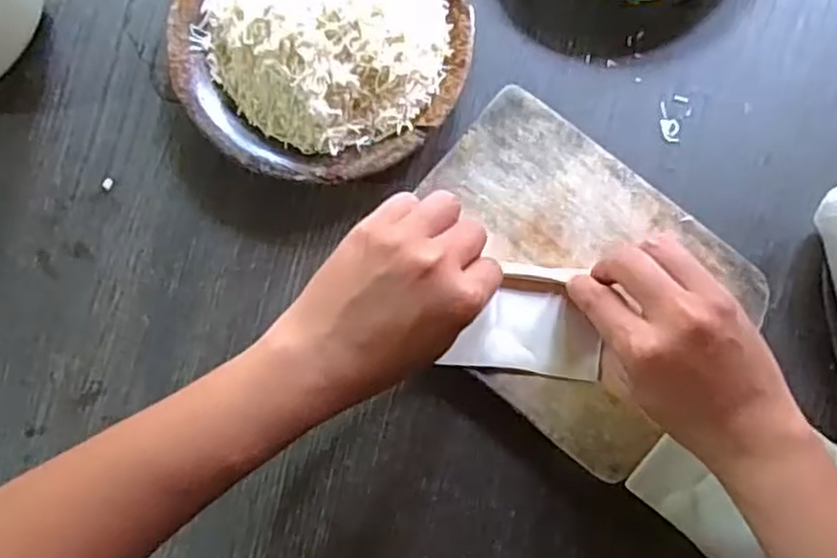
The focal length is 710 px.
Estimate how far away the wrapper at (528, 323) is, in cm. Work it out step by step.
Endpoints: (435, 364), (600, 364)
Physical size ≈ 9.9 cm
Apparent size = 600 − 435 = 165 px
Distance from the camera = focal length × physical size / apparent size = 710 × 9.9 / 165 = 42.6 cm
